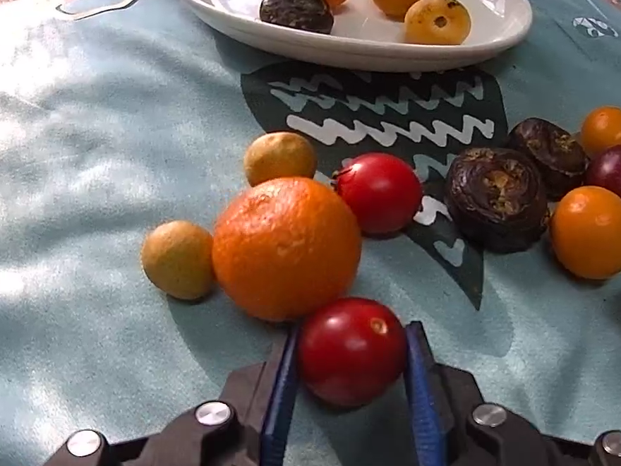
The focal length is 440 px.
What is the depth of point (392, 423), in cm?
12.4
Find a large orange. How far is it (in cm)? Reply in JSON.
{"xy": [288, 241], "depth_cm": 11.6}
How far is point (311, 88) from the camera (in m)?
0.22
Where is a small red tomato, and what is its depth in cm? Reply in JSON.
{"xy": [351, 346], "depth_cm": 10.5}
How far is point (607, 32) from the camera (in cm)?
31.1
